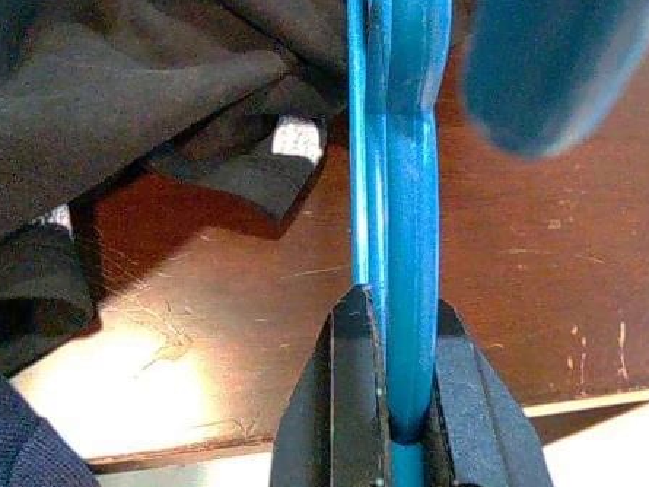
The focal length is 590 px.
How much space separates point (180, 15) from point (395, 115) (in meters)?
0.153

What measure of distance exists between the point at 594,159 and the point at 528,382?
0.389ft

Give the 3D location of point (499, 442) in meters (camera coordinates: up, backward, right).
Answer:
(-0.024, -0.070, 0.021)

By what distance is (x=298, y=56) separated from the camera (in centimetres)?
21.0

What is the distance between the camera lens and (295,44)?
0.206 metres

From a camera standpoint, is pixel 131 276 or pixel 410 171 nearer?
pixel 410 171

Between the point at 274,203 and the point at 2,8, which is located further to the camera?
the point at 274,203

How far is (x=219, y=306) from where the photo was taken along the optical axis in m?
0.194

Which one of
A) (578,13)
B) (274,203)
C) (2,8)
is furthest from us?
(274,203)

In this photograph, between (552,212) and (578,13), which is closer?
(578,13)

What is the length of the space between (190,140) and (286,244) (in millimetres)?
49

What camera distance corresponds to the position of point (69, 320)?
0.182 meters

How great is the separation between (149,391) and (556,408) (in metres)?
0.134

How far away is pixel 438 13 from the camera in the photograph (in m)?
0.063

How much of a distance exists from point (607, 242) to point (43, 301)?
20.8 cm

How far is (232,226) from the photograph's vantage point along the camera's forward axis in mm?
208

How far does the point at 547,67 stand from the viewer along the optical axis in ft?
0.232

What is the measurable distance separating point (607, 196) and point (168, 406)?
195 mm

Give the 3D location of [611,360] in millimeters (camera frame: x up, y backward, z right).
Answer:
(-42, -206, 102)

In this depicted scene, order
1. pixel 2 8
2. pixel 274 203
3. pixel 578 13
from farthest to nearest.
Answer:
pixel 274 203 > pixel 2 8 > pixel 578 13

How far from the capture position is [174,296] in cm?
19.4

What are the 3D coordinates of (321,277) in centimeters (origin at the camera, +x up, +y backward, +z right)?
(-1.2, -20.3, -0.1)

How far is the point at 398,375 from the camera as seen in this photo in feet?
0.243
